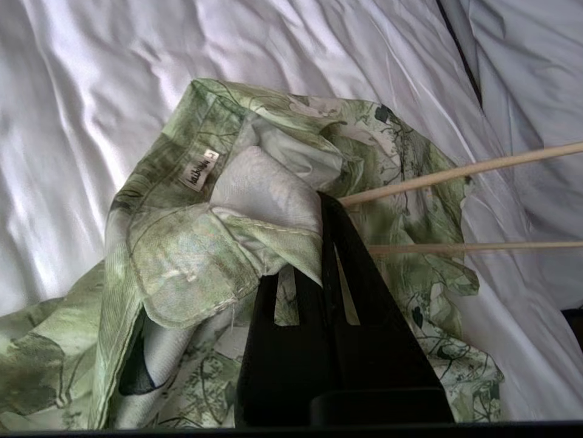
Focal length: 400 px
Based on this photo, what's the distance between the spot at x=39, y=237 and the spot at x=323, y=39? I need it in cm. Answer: about 34.2 centimetres
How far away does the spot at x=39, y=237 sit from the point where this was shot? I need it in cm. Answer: about 24.1 centimetres
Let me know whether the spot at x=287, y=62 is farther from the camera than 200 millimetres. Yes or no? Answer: yes
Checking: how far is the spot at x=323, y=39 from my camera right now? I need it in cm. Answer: about 43.1 centimetres
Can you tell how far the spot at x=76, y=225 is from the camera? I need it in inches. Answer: about 10.0 inches
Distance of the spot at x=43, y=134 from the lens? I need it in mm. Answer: about 259 millimetres
